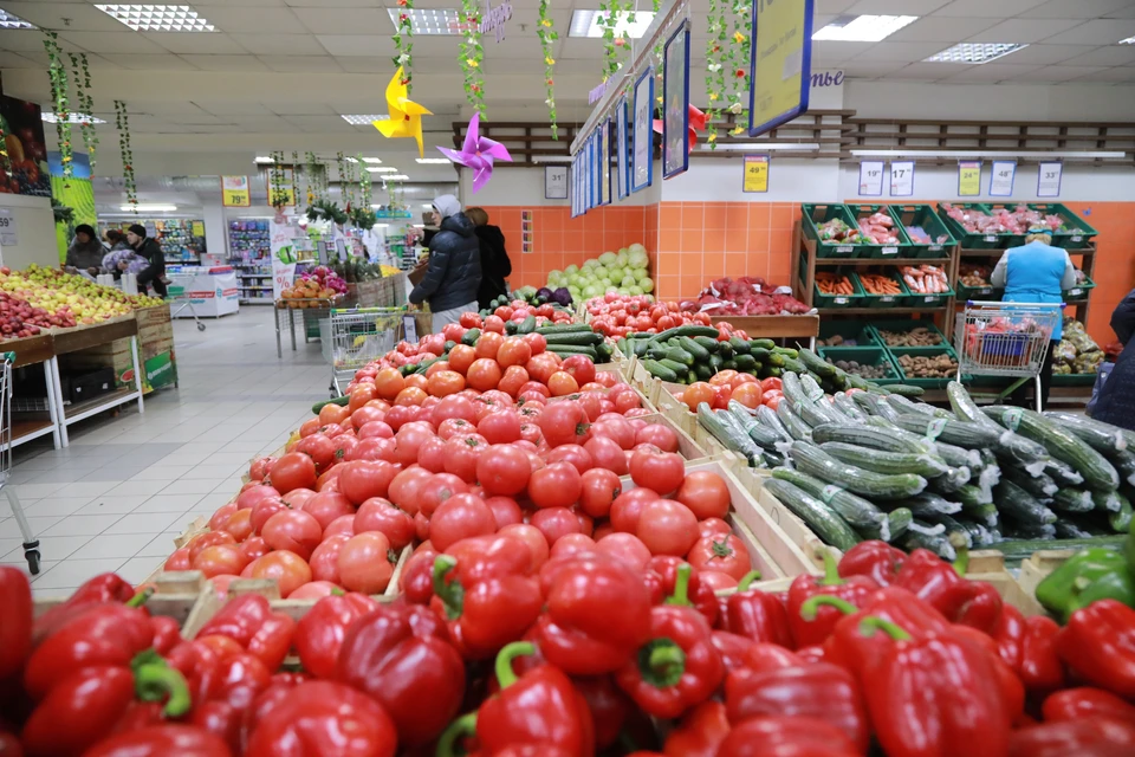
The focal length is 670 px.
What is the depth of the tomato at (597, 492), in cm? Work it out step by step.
Edge pixels: (598, 467), (598, 518)
Actual span ≈ 14.2 cm
Span in the image = 518 − 467 = 51 px
Distance from the camera = focal length × actual span ÷ span in the image = 670 × 14.2 ÷ 51 = 186.5 cm
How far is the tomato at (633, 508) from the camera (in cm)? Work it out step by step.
Edge pixels: (644, 487), (616, 531)
Actual span ≈ 14.0 cm
Span in the image = √((644 − 616)² + (531 − 487)²) = 52 px
Distance from the camera = focal length × actual span ÷ span in the image = 670 × 14.0 ÷ 52 = 180.4 cm
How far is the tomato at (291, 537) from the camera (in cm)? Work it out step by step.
Edge pixels: (264, 523), (321, 540)
Actual span ≈ 16.0 cm
Span in the image = √((321 − 264)² + (540 − 523)²) = 59 px
Distance from the camera = focal length × actual span ÷ span in the image = 670 × 16.0 ÷ 59 = 181.7 cm
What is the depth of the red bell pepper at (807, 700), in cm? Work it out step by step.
Edge pixels: (727, 703), (869, 727)
Actual span ≈ 17.1 cm
Span in the image = √((869 − 727)² + (727 − 703)²) = 144 px
Distance from the camera = focal length × actual span ÷ span in the image = 670 × 17.1 ÷ 144 = 79.6 cm
